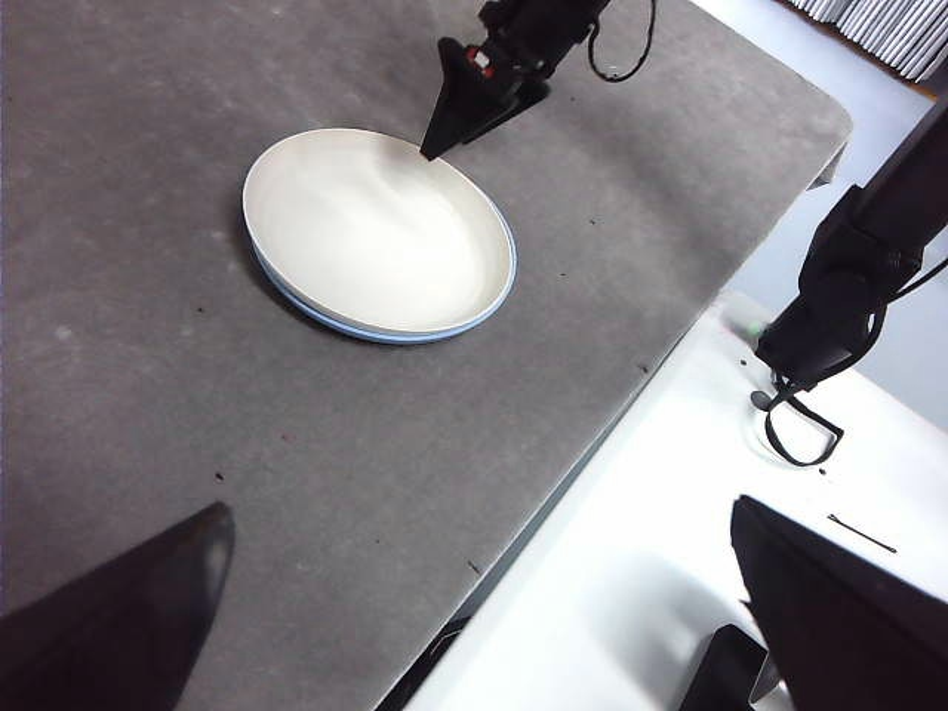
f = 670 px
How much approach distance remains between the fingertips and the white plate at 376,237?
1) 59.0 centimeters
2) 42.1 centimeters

2)

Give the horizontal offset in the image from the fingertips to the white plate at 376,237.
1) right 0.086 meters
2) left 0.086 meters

2)

